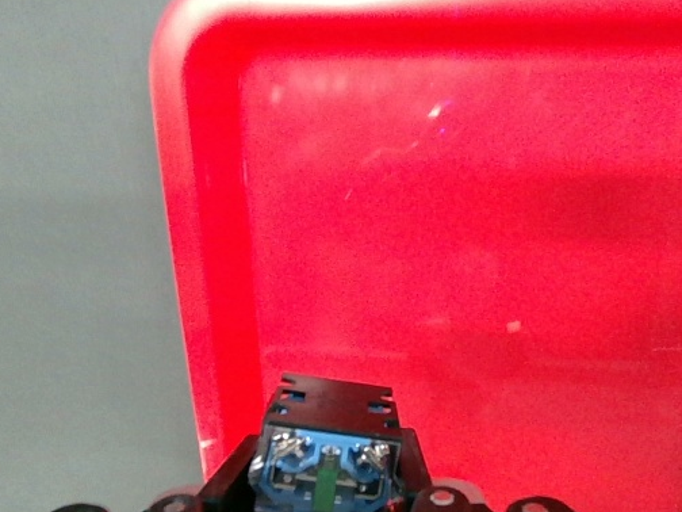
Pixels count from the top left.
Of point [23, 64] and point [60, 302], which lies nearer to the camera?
Point [23, 64].

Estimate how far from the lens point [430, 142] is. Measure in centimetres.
21.1 centimeters.

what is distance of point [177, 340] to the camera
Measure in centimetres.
26.9 centimeters.

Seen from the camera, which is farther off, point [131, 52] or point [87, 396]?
Point [87, 396].

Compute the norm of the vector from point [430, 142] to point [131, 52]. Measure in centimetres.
13.1 centimeters.

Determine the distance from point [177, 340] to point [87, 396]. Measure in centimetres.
7.3 centimeters.

